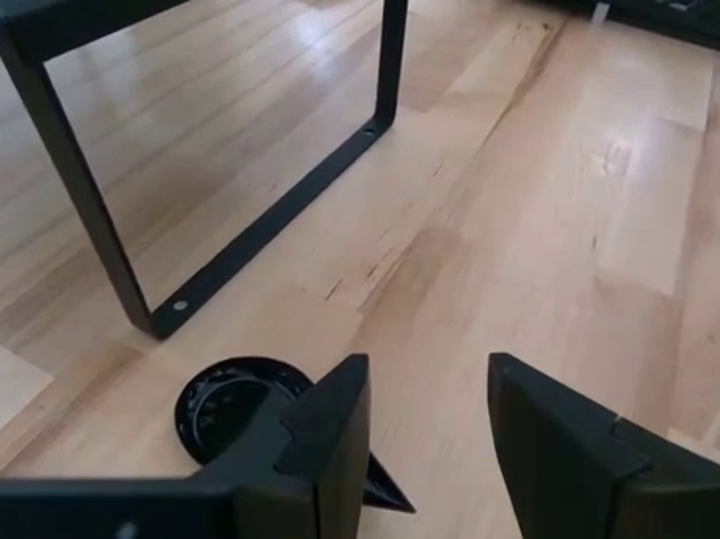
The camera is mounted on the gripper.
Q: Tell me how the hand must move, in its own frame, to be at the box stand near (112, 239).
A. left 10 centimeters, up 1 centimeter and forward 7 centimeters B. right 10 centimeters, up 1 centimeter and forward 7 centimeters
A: A. left 10 centimeters, up 1 centimeter and forward 7 centimeters
